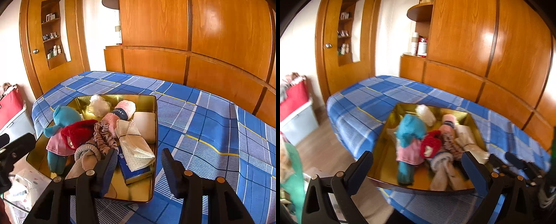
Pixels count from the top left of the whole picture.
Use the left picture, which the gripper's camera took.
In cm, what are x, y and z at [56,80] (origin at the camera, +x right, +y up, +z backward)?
(-118.6, 48.4, -132.6)

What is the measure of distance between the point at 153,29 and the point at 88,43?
148.1 centimetres

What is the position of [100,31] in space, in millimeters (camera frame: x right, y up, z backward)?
(-487, 1077, -1190)

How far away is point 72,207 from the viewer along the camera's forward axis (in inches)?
5.02

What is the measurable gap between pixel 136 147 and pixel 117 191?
88 mm

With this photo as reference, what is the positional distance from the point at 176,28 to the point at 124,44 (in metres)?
0.32

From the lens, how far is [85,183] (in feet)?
0.19

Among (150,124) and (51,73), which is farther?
(51,73)

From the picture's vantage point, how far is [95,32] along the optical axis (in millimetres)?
1244

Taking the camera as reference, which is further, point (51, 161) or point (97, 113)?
point (97, 113)

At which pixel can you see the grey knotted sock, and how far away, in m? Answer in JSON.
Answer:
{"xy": [85, 157], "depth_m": 0.170}

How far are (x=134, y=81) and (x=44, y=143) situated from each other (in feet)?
1.48

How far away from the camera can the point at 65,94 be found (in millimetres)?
493

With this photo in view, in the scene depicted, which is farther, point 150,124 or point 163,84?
point 163,84

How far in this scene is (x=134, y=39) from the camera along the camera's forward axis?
523mm

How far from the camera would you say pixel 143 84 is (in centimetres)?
50.4

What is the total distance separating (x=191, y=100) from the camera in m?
0.39

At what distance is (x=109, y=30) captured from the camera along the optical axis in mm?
1105
